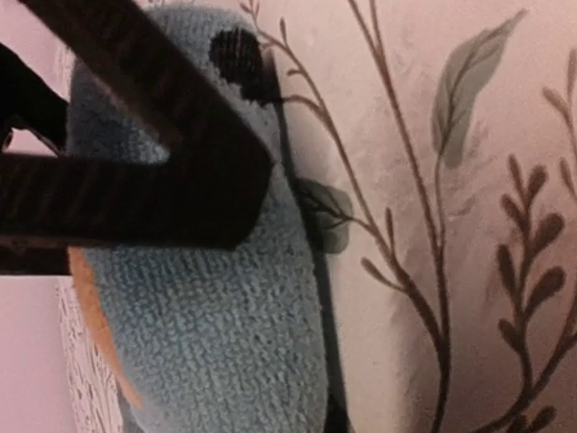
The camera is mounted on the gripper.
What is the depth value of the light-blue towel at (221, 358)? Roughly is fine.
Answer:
0.07 m
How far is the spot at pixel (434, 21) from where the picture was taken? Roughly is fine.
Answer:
0.07 m
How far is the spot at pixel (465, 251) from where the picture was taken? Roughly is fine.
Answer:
0.07 m
